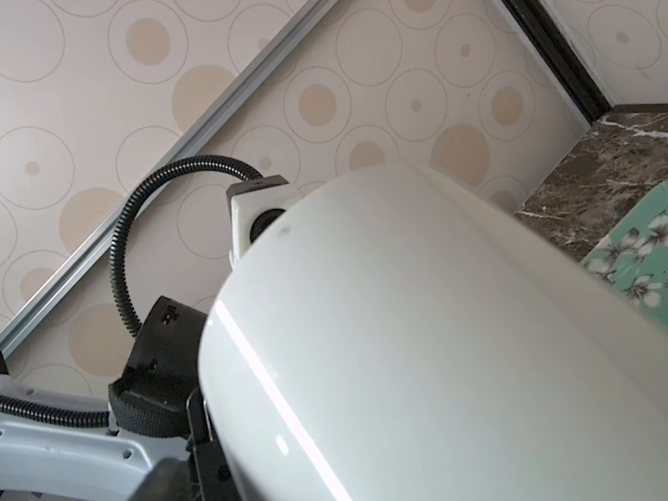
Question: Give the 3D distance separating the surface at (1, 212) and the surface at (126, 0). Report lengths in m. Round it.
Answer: about 0.31 m

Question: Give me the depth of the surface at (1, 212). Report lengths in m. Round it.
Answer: about 0.62 m

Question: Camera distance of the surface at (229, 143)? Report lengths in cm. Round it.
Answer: about 68 cm

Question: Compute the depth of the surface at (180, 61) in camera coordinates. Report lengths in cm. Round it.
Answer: about 64 cm

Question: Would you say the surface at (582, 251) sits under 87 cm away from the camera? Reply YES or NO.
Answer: YES

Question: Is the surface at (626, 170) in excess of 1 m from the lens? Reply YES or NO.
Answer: NO

